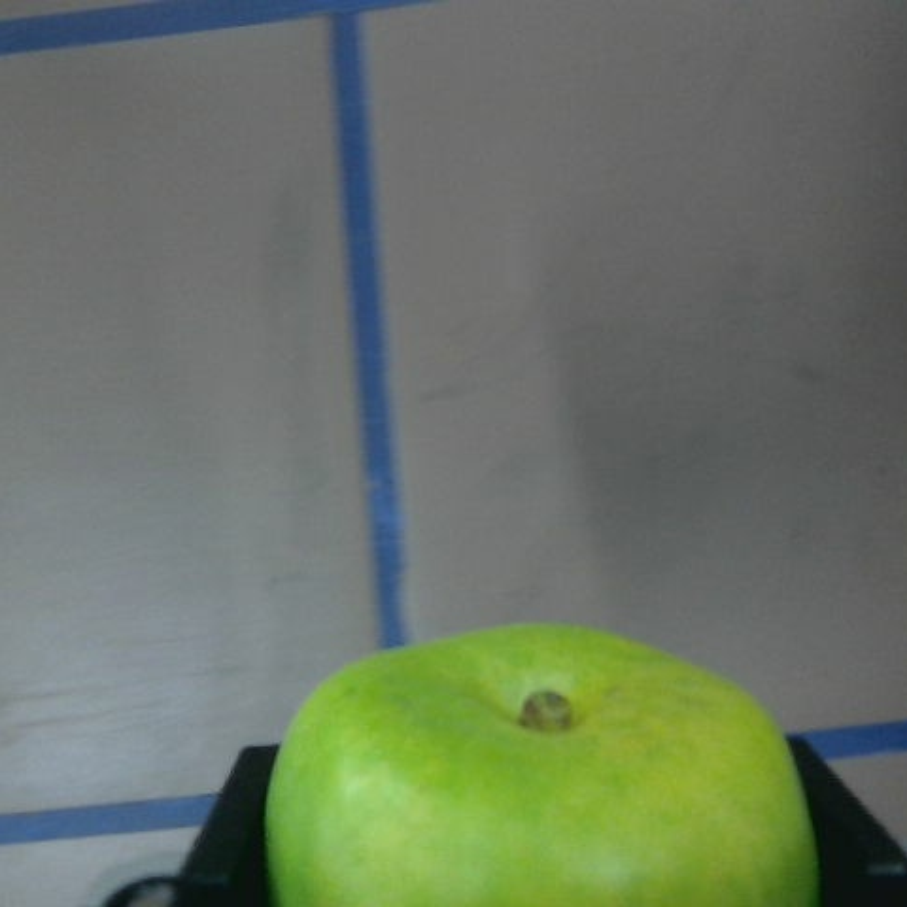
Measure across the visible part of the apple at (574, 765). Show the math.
Real span ~ 8.1 cm
Edges: (276, 765), (792, 765)
Span in pixels = 792 - 276 = 516 px
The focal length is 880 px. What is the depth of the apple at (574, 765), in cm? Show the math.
Depth = focal length * real span / span in pixels = 880 * 8.1 / 516 = 13.8 cm
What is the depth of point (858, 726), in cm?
27.3
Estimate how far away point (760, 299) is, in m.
0.264
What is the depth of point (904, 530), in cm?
26.9
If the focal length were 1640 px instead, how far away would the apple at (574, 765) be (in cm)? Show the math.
Depth = focal length * real span / span in pixels = 1640 * 8.1 / 516 = 25.7 cm
